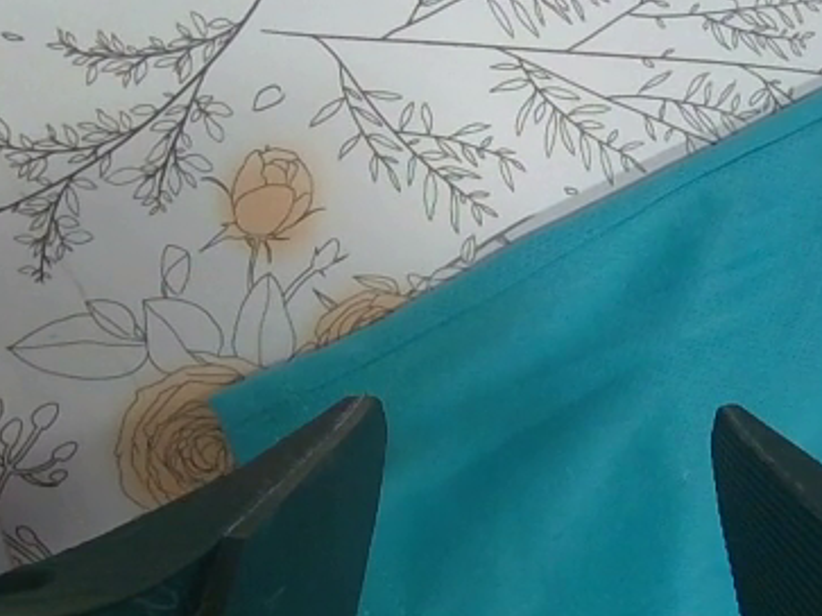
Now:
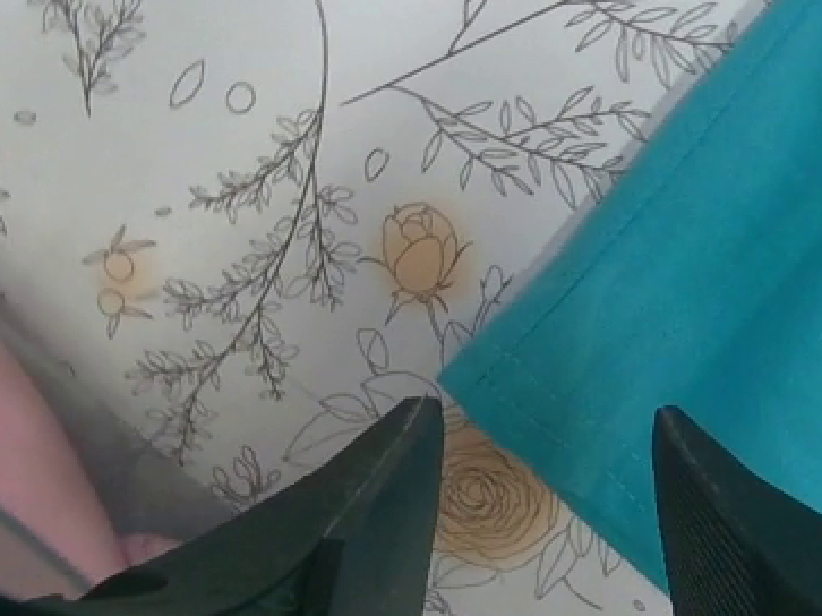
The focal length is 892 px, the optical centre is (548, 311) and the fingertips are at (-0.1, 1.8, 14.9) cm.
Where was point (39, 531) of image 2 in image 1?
out of view
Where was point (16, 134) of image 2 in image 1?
out of view
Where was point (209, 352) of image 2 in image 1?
out of view
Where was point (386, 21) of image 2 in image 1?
out of view
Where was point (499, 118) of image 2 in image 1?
[400, 113]
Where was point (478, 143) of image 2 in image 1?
[372, 125]
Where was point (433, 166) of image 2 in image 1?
[322, 125]
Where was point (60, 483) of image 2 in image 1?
out of view
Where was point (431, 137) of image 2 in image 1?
[332, 99]
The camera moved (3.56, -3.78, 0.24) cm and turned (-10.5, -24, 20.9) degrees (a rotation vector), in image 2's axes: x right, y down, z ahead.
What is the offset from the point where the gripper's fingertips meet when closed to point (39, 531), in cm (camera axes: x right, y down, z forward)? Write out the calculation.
In image 1: out of view, so can't triangulate
Depth by eye ≈ 19.2 cm
Right of the camera ≈ -11.1 cm
Down from the camera ≈ 4.8 cm
Offset = (right, down, depth) − fingertips = (-11.1, 4.8, 19.2) − (-0.1, 1.8, 14.9) = (-11.0, 3.0, 4.3) cm
Between the fingers? no
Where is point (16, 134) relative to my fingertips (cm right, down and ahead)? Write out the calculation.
In image 1: out of view, so can't triangulate
Depth by eye ≈ 18.7 cm
Right of the camera ≈ -11.3 cm
Down from the camera ≈ -3.8 cm
Offset = (right, down, depth) − fingertips = (-11.3, -3.8, 18.7) − (-0.1, 1.8, 14.9) = (-11.2, -5.6, 3.8) cm
Between the fingers? no
